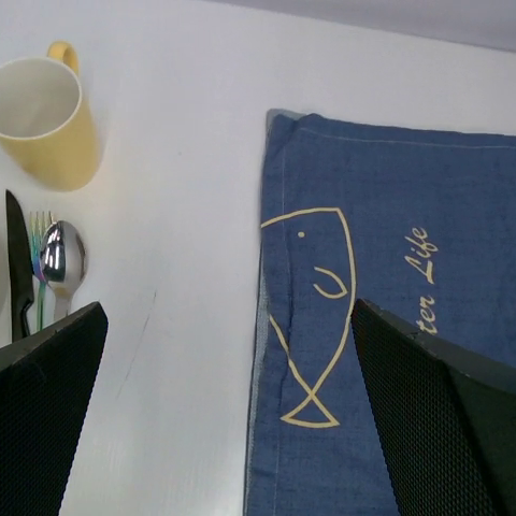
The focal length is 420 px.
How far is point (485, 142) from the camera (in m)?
0.47
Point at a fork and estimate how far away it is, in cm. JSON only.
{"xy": [39, 219], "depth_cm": 39.6}
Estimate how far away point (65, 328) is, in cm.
11.8
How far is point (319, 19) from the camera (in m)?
0.53
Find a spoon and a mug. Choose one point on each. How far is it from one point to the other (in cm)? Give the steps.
Spoon: pixel (62, 252), depth ≈ 36.5 cm
Mug: pixel (33, 110), depth ≈ 37.5 cm
Difference across the image ≈ 13.2 cm
Depth difference = 37.5 - 36.5 = 1.0 cm
Distance = √(difference across the image² + depth difference²) = √(13.2² + 1.0²) = 13.2 cm
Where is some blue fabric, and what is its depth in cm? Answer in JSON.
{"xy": [445, 228], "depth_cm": 42.4}
